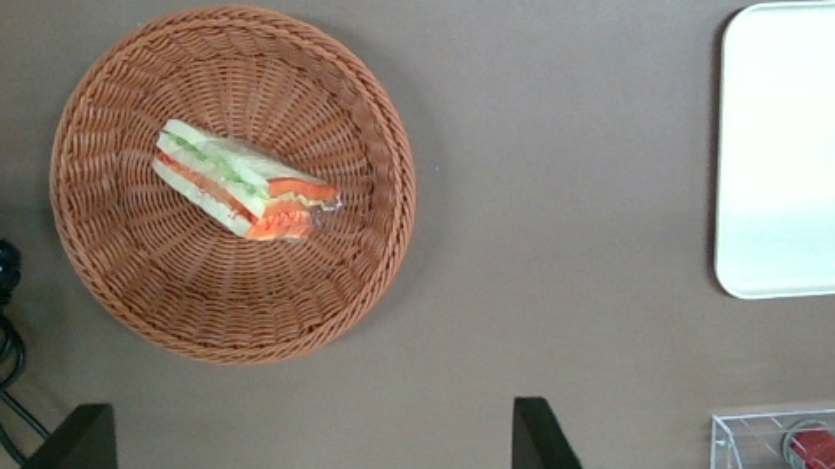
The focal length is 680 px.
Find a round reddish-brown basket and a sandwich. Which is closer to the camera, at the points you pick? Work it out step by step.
Round reddish-brown basket: at (127, 238), depth ≈ 58.8 cm
Sandwich: at (241, 183), depth ≈ 48.7 cm
Depths: 48.7 < 58.8
Closer to the camera: sandwich
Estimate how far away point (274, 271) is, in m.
0.603
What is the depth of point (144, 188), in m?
0.587
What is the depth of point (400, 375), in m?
0.638
